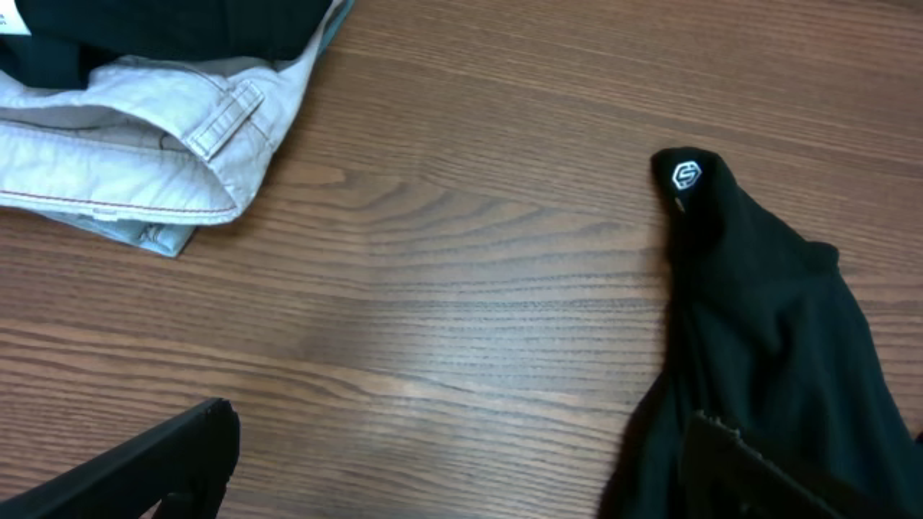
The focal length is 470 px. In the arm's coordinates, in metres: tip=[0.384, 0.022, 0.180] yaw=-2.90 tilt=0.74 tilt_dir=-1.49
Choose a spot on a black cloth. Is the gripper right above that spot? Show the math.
Black cloth: at (88, 30)
Spot straight below the gripper: (412, 403)
Error right in the picture ≈ -0.145 m
Error up in the picture ≈ 0.150 m
Picture right, in the arm's axes = (cos(yaw), sin(yaw)) = (cos(-2.90), sin(-2.90)) = (-0.971, -0.239)
Picture up, in the arm's axes = (-sin(yaw), cos(yaw)) = (0.239, -0.971)
Move = error right · picture right + error up · picture up = -0.145 · (-0.971, -0.239) + 0.150 · (0.239, -0.971) = (0.177, -0.111) m
Target = tip + move = (0.384, 0.022) + (0.177, -0.111) = (0.561, -0.089) m
Distance to move = √(0.177² + (-0.111)²) = 0.209 m
Lined up (within 0.02 m)? 0.209 ≥ 0.02, so no
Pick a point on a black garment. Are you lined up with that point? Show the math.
Black garment: at (773, 368)
Spot straight below the gripper: (412, 403)
Error right in the picture ≈ 0.197 m
Error up in the picture ≈ 0.021 m
Picture right, in the arm's axes = (cos(yaw), sin(yaw)) = (cos(-2.90), sin(-2.90)) = (-0.971, -0.239)
Picture up, in the arm's axes = (-sin(yaw), cos(yaw)) = (0.239, -0.971)
Move = error right · picture right + error up · picture up = 0.197 · (-0.971, -0.239) + 0.021 · (0.239, -0.971) = (-0.186, -0.067) m
Target = tip + move = (0.384, 0.022) + (-0.186, -0.067) = (0.198, -0.045) m
Distance to move = √((-0.186)² + (-0.067)²) = 0.198 m
Lined up (within 0.02 m)? 0.198 ≥ 0.02, so no
